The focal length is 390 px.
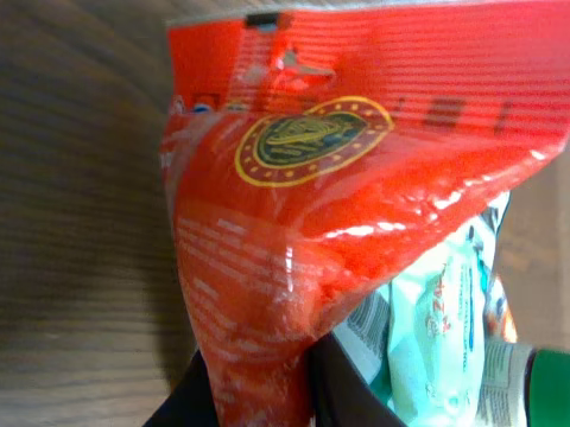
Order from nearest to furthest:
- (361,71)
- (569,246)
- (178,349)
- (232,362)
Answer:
(232,362) < (361,71) < (178,349) < (569,246)

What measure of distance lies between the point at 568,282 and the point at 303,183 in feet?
1.79

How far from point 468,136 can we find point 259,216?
0.05m

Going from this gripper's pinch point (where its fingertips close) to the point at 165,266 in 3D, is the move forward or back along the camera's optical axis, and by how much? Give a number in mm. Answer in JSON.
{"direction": "forward", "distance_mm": 50}

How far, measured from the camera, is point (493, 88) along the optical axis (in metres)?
0.08

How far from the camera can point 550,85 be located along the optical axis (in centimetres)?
7.3

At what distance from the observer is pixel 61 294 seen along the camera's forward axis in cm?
11.8

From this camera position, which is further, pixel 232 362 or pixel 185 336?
pixel 185 336

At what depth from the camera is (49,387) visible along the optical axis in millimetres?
113

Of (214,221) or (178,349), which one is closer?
(214,221)

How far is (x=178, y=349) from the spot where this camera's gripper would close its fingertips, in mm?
65

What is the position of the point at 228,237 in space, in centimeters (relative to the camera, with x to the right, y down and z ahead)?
(-1.1, 0.5, 7.3)

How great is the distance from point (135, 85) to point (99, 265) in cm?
6.7

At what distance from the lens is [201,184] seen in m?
0.08

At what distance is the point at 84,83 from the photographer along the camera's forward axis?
0.419 feet

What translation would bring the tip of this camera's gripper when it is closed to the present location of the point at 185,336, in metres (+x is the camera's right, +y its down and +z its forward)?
(-0.033, 0.014, 0.054)

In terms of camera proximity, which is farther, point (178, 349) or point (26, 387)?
point (178, 349)

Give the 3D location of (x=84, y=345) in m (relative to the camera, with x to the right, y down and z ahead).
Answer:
(-0.066, 0.043, 0.122)

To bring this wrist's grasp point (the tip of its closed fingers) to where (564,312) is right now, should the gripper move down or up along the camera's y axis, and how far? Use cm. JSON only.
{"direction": "down", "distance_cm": 8.6}

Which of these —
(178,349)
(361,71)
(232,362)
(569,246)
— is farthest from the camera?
(569,246)

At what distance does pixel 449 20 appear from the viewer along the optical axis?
0.282ft

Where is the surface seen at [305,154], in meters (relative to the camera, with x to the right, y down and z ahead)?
(0.004, -0.012, 0.080)

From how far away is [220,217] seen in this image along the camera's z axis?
0.247ft

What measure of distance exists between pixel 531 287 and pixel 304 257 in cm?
43.3

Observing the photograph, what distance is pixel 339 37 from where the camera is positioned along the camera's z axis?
0.342 feet

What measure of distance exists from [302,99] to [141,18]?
0.272 feet

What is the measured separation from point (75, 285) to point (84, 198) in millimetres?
29
